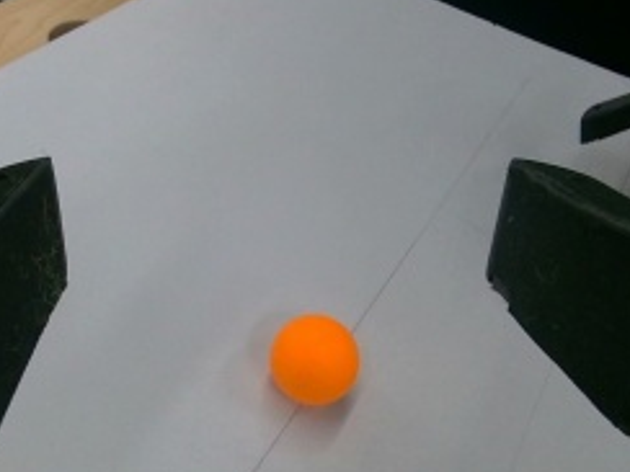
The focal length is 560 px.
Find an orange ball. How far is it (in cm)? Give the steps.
Position in the image: (313, 352)
Opposite edges: (269, 359), (357, 359)
Size in the image = 357 - 269 = 88 px
Physical size ≈ 3.8 cm
Distance = focal length * physical size / size in the image = 560 * 3.8 / 88 = 24.2 cm
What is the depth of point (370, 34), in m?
0.473
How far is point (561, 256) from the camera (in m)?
0.086
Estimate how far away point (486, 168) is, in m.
0.380
